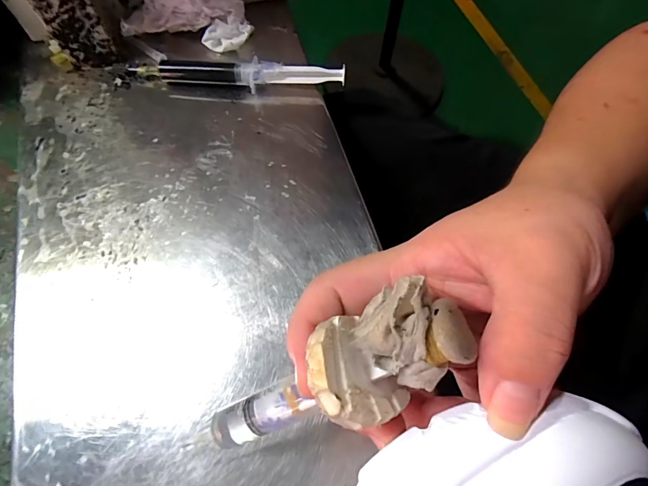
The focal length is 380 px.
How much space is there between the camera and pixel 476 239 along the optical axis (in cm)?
13.4

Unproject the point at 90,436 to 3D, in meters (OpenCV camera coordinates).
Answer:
(-0.129, 0.107, 0.208)

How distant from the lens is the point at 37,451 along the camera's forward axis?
0.673 ft

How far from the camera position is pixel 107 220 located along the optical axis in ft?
0.850

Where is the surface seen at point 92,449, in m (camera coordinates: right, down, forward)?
(-0.126, 0.113, 0.205)

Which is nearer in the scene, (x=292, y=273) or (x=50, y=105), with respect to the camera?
(x=292, y=273)

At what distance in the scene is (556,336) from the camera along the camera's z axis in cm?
10.8

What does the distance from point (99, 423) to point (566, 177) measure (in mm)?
267

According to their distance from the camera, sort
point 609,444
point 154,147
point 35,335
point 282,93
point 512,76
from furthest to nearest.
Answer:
1. point 512,76
2. point 282,93
3. point 154,147
4. point 35,335
5. point 609,444

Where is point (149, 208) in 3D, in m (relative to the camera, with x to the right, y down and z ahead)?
(-0.123, -0.025, 0.265)

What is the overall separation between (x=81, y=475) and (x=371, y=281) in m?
0.193

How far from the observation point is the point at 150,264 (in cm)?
24.9

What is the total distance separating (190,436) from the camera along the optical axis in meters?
0.208

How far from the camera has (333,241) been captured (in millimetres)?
257

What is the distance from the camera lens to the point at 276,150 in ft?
0.939

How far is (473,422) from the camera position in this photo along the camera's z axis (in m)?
0.121

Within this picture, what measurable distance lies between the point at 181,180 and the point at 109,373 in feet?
0.446

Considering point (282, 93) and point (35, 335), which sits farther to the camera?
point (282, 93)

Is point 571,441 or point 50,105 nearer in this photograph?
point 571,441

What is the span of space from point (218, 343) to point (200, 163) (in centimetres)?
13.4

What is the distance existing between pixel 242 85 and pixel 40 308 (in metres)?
0.214

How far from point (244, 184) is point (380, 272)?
0.163 metres

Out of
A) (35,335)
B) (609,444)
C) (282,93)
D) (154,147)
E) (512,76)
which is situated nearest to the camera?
(609,444)
